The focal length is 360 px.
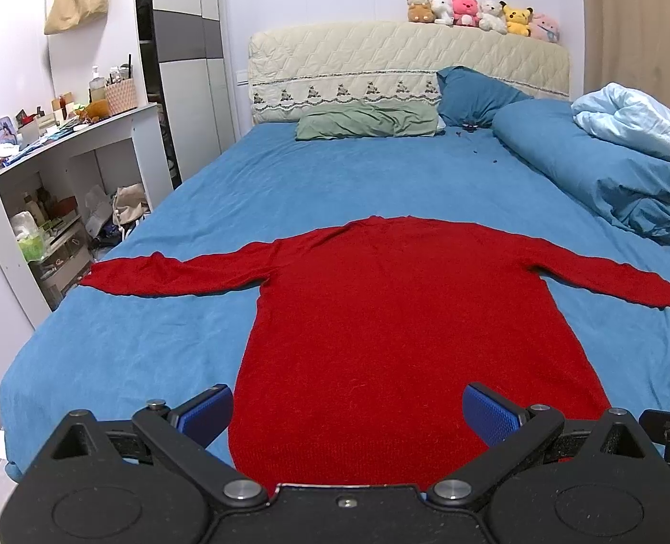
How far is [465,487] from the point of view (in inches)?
2.19

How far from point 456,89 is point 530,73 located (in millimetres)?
476

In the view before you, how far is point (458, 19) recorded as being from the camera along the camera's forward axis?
142.6 centimetres

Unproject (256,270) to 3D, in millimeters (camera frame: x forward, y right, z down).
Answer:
(572, -129, -4)

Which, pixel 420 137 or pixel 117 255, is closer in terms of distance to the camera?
pixel 117 255

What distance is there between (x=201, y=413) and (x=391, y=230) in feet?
1.96

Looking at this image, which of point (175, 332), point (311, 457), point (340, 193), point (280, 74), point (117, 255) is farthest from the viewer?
point (280, 74)

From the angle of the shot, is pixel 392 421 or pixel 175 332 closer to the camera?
pixel 392 421

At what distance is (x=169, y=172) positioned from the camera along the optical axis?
1292mm

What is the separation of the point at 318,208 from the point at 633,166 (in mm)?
777

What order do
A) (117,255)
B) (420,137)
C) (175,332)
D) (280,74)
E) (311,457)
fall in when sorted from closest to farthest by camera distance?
(311,457)
(175,332)
(117,255)
(420,137)
(280,74)

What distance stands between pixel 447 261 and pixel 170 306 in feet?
1.48

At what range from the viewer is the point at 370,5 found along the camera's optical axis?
148.0 centimetres

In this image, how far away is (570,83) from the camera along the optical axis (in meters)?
1.44

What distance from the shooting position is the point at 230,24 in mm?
1575

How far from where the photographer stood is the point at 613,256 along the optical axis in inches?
21.46

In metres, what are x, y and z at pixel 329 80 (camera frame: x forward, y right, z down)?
(1.628, -0.035, -0.989)

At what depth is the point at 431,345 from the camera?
40.3cm

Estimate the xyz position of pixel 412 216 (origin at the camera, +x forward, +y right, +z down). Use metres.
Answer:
(0.724, 0.160, -0.119)

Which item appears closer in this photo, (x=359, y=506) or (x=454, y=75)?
(x=359, y=506)

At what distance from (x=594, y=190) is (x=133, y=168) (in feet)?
4.59

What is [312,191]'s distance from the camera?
88.8cm

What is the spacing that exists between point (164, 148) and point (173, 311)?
3.347 ft
